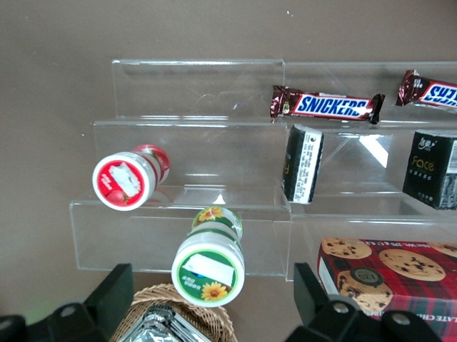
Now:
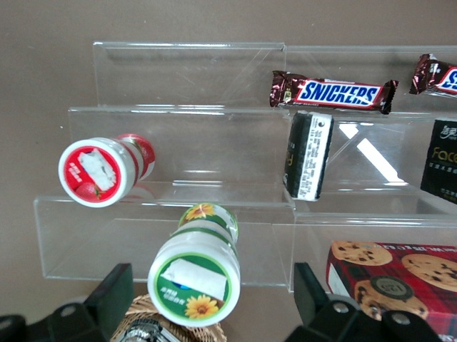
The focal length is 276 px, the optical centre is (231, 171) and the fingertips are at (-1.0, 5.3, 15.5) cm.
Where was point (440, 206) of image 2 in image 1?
[418, 207]
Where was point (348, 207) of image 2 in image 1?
[338, 208]
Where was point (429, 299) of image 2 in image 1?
[395, 285]
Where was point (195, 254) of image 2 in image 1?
[209, 250]
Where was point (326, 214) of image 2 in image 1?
[318, 215]
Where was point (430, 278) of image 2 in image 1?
[399, 268]
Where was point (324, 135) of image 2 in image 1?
[315, 148]
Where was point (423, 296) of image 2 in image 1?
[391, 282]
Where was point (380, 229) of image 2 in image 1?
[365, 228]
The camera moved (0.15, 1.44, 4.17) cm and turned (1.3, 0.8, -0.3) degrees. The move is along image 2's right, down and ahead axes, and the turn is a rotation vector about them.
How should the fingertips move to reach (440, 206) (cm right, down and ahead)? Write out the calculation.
In image 1: (418, 207)
Lens distortion: small
Corrected for the turn = (418, 207) rotated by (-1.3, -0.8, 0.3) degrees = (413, 214)
Disparity in x = 413 - 440 = -27 px
Pixels from centre = 413 - 231 = 182 px
Depth = (focal length * move right - pixels from centre * move ahead) / disparity = (276 * 0.15 - 182 * 4.17) / (-27) = (41.4 - 758.94) / (-27) = -717.54 / (-27) = 26.6 cm
Right of the camera ≈ 20.4 cm
Down from the camera ≈ 3.4 cm
From the fingertips = (right, down, depth) - fingertips = (20.4, 3.4, 26.6) - (-1.0, 5.3, 15.5) = (21.4, -1.9, 11.1) cm
Is that point where the fingertips would close? no
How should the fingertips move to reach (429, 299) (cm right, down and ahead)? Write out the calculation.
In image 1: (395, 285)
Lens distortion: small
Corrected for the turn = (395, 285) rotated by (-1.3, -0.8, 0.3) degrees = (391, 292)
Disparity in x = 391 - 429 = -38 px
Pixels from centre = 391 - 231 = 160 px
Depth = (focal length * move right - pixels from centre * move ahead) / disparity = (276 * 0.15 - 160 * 4.17) / (-38) = (41.4 - 667.2) / (-38) = -625.8 / (-38) = 16.5 cm
Right of the camera ≈ 12.0 cm
Down from the camera ≈ 7.8 cm
From the fingertips = (right, down, depth) - fingertips = (12.0, 7.8, 16.5) - (-1.0, 5.3, 15.5) = (13.0, 2.5, 1.0) cm
Is that point where the fingertips would close? no
